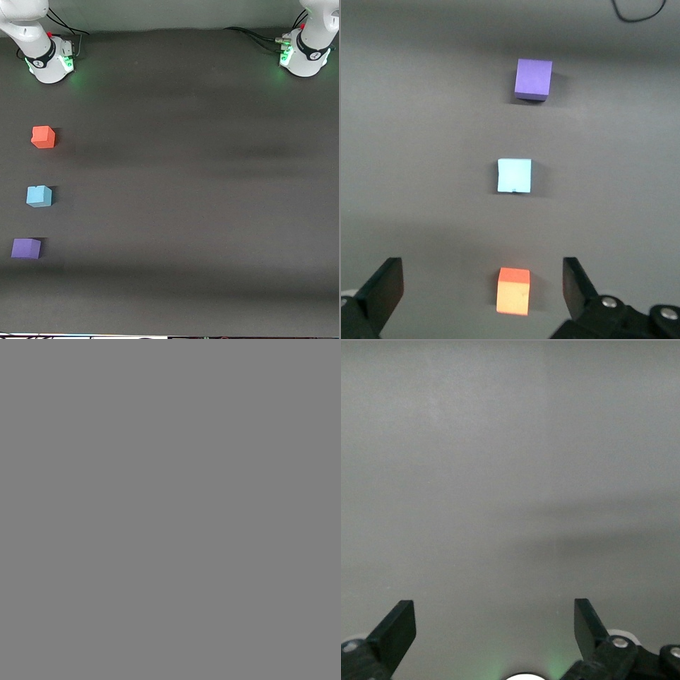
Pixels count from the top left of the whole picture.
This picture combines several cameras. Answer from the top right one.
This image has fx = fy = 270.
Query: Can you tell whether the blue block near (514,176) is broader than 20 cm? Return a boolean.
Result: false
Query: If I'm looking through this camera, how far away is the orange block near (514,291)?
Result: 51.9 cm
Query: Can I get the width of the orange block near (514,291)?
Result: 6.3 cm
